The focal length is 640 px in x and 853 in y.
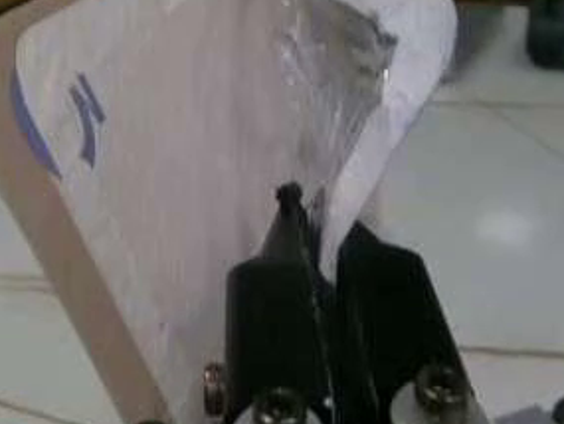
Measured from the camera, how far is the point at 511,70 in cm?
61.5

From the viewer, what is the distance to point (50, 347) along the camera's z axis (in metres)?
0.34

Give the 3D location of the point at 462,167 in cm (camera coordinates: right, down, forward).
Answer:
(12.8, -2.4, 46.5)

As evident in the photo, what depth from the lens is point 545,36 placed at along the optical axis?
1.987ft

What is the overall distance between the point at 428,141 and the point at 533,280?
0.552 ft

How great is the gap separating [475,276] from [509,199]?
83 millimetres

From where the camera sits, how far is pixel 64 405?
0.30 metres

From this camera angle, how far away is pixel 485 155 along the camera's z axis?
0.48 metres

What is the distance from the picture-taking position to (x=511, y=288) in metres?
0.35

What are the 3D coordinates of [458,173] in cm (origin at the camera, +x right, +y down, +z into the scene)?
(12.4, -2.0, 45.9)

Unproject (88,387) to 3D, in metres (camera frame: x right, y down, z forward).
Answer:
(-0.095, 0.064, 0.308)

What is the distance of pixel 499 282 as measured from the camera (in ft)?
1.17

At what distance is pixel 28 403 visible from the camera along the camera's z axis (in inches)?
11.92

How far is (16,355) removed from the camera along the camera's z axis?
333 mm
